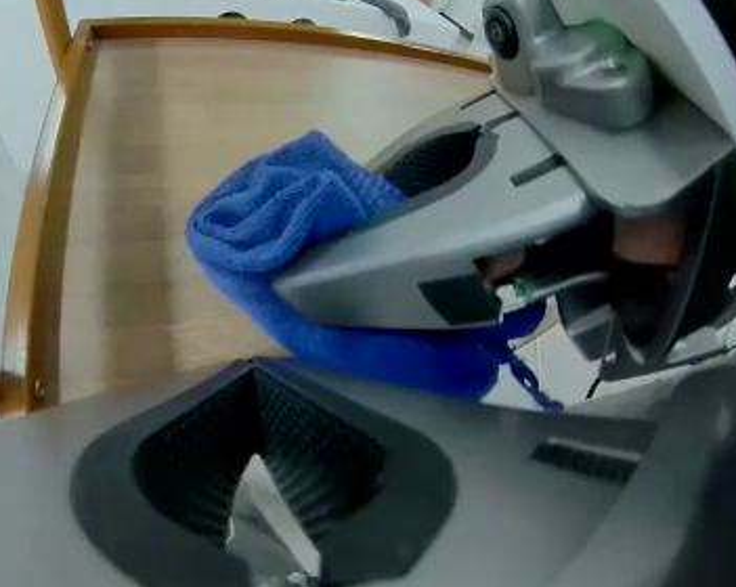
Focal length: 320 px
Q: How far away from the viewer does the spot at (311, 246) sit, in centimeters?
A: 10.8
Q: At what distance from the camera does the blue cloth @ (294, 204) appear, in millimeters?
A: 101
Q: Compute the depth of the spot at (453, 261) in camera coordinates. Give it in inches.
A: 3.1
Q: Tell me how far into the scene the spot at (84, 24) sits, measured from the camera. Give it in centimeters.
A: 11.6
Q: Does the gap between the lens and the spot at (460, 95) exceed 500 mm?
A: No
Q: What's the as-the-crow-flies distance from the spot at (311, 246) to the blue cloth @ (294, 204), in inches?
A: 0.6
